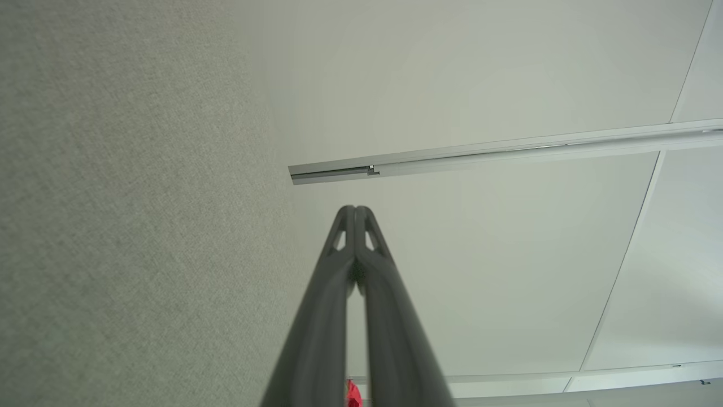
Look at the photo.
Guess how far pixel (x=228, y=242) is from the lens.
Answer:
around 10.0 inches
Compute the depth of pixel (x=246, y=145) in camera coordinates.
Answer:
around 12.6 inches
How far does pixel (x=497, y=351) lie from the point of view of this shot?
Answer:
around 42.0 inches
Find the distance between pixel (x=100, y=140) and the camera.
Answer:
around 6.0 inches
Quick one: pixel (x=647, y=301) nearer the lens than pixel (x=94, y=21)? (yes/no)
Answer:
no
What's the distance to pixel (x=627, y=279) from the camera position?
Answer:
around 34.6 inches
